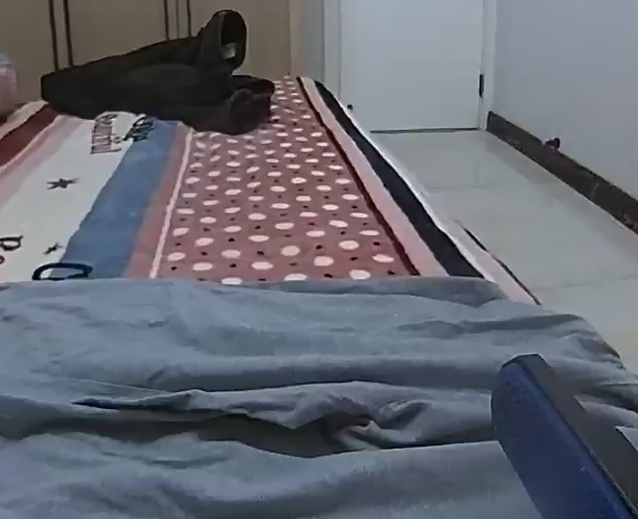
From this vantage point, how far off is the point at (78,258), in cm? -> 61.3 cm.
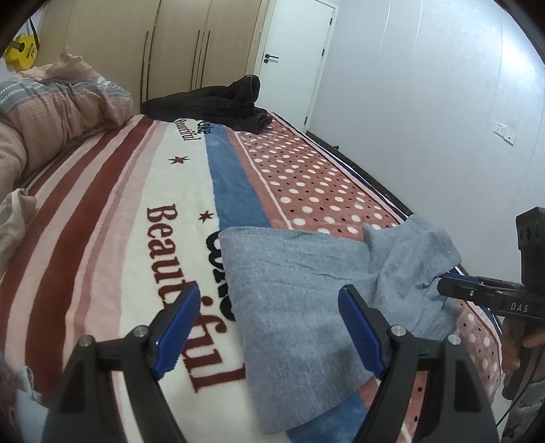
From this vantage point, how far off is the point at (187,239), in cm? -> 27.9 cm.
